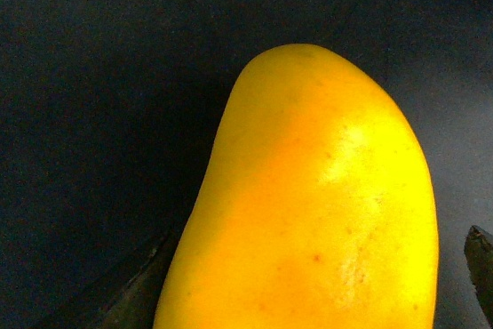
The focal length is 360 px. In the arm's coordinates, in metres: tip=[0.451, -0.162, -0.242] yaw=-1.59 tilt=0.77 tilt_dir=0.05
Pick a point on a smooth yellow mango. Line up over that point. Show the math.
Smooth yellow mango: at (302, 221)
Spot straight below the gripper: (312, 234)
Offset right in the picture ≈ -0.002 m
Offset up in the picture ≈ 0.001 m
Picture right, in the arm's axes = (cos(yaw), sin(yaw)) = (cos(-1.59), sin(-1.59)) = (-0.019, -1.000)
Picture up, in the arm's axes = (-sin(yaw), cos(yaw)) = (1.000, -0.019)
Move = offset right * picture right + offset up * picture up = -0.002 * (-0.019, -1.000) + 0.001 * (1.000, -0.019) = (0.001, 0.002) m
Goal = tip + move = (0.451, -0.162) + (0.001, 0.002) = (0.452, -0.160) m
Length of the move = sqrt(0.001^2 + 0.002^2) = 0.002 m
Lined up already (within 0.02 m)? 0.002 < 0.02, so yes
